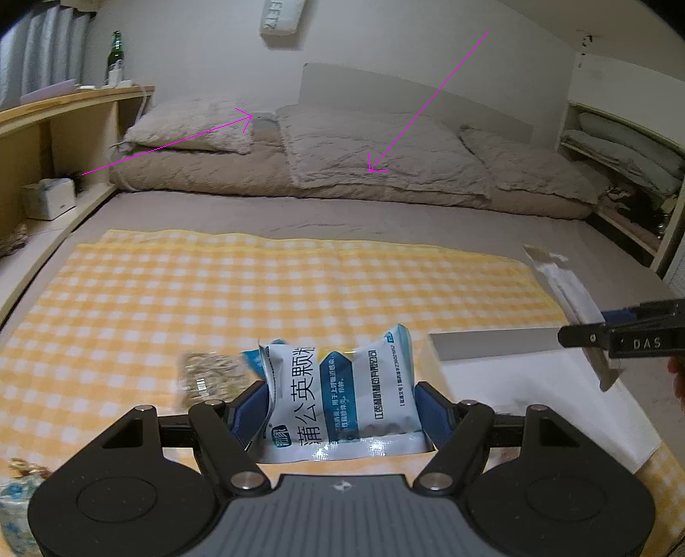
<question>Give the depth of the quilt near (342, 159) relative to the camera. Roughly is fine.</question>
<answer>33 inches</answer>
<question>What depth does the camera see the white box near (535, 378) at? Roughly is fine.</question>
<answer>16 inches</answer>
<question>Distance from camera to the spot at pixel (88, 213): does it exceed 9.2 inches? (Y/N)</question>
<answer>Y</answer>
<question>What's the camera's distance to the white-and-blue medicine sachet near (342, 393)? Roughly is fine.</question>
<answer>5 inches</answer>
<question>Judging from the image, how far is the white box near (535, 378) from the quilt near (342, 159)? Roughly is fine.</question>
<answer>30 inches</answer>
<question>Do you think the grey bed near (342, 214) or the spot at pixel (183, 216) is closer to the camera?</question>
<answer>The spot at pixel (183, 216)</answer>
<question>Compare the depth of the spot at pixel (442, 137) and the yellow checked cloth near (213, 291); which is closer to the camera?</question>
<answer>The yellow checked cloth near (213, 291)</answer>
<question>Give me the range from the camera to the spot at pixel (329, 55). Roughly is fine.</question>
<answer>35 inches</answer>
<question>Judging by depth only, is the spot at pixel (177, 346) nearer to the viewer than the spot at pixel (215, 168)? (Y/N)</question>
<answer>Y</answer>
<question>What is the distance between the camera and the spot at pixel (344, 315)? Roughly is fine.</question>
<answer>19 inches</answer>
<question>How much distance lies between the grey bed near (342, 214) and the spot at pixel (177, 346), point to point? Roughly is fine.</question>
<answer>22 inches</answer>
